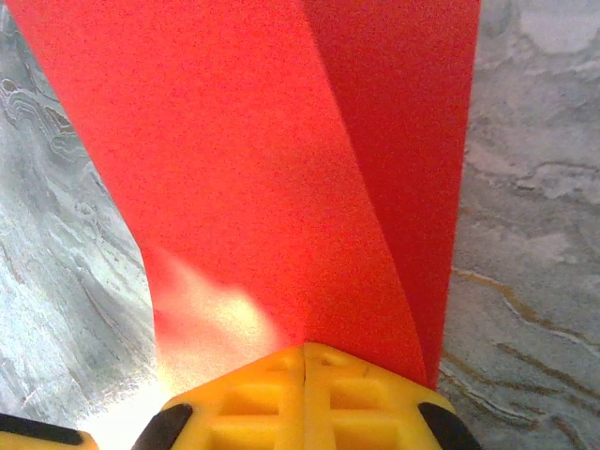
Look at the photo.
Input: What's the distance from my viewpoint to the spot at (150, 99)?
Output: The estimated depth of the spot at (150, 99) from the camera is 10.6 centimetres.
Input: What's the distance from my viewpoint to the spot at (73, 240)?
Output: The estimated depth of the spot at (73, 240) from the camera is 16.4 centimetres.
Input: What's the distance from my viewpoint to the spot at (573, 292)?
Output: The estimated depth of the spot at (573, 292) from the camera is 6.0 centimetres.
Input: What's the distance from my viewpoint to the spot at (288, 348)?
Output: The estimated depth of the spot at (288, 348) from the camera is 8.9 centimetres.
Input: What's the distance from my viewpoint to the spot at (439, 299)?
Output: The estimated depth of the spot at (439, 299) from the camera is 7.2 centimetres.
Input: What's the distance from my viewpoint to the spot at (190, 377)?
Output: The estimated depth of the spot at (190, 377) from the camera is 12.6 centimetres.
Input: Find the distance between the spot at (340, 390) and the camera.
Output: The spot at (340, 390) lies at roughly 7.1 centimetres from the camera.
